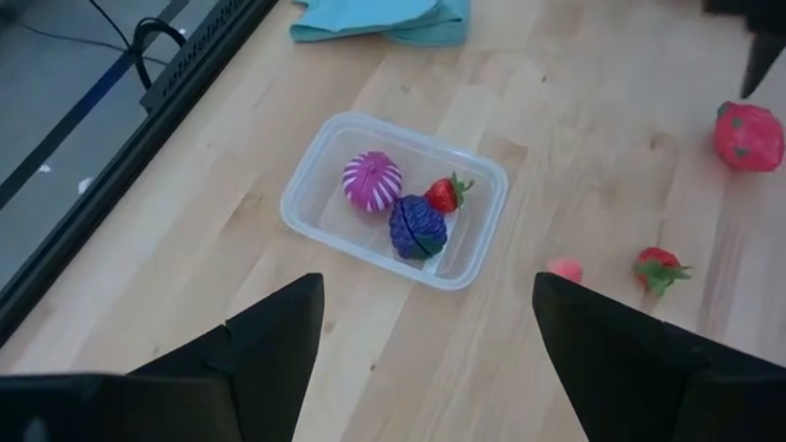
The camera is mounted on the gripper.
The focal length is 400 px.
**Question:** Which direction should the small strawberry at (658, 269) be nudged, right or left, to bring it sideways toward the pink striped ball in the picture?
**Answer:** left

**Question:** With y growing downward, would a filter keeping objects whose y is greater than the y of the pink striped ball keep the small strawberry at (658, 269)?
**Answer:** yes

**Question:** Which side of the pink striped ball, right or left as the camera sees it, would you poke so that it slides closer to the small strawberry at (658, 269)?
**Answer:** left

